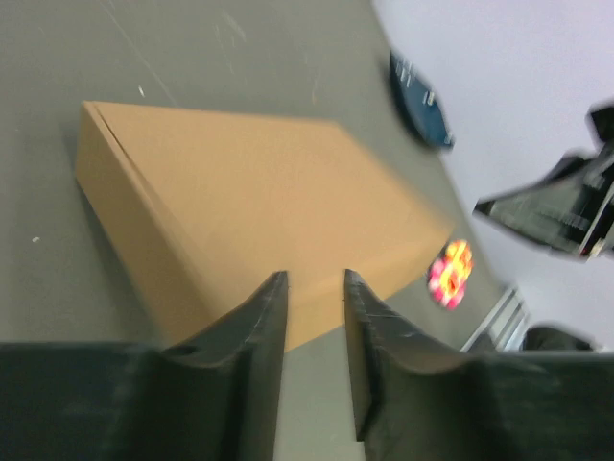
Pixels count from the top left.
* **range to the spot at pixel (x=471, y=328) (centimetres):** 60
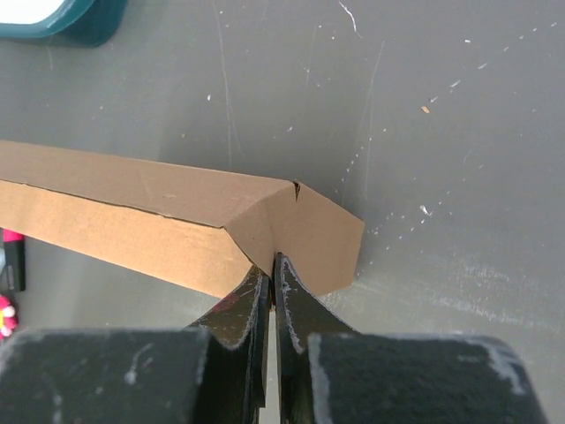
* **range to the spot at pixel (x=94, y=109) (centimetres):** 47
